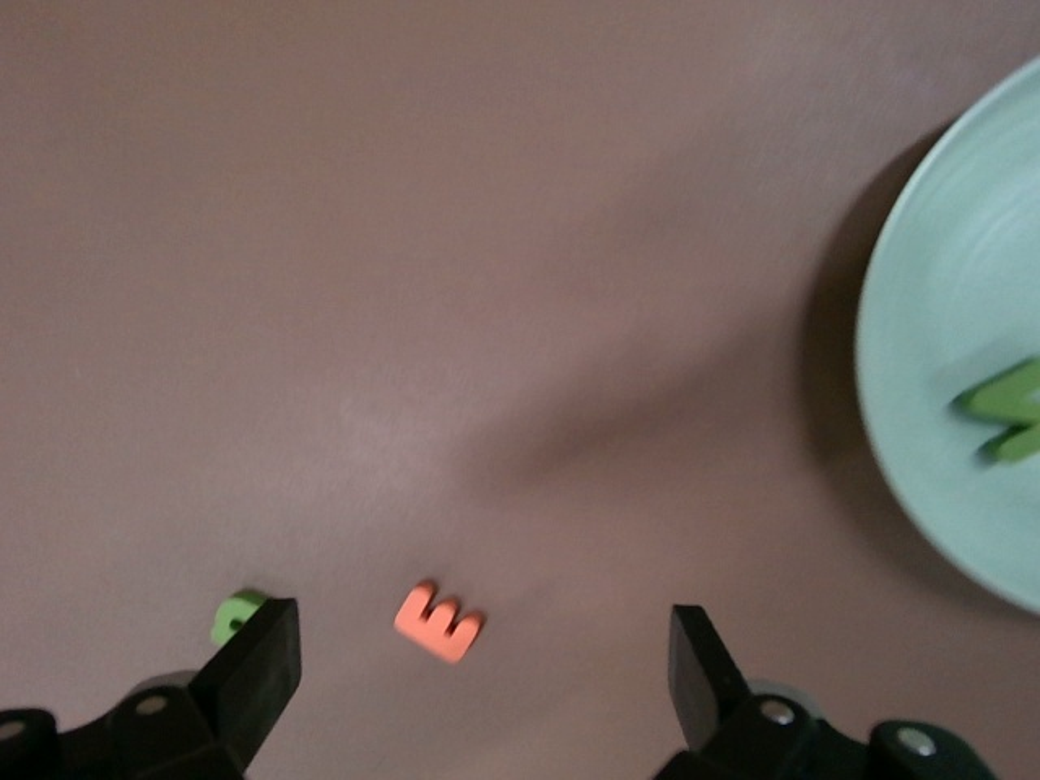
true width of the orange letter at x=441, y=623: 32 mm
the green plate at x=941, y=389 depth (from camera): 228 mm
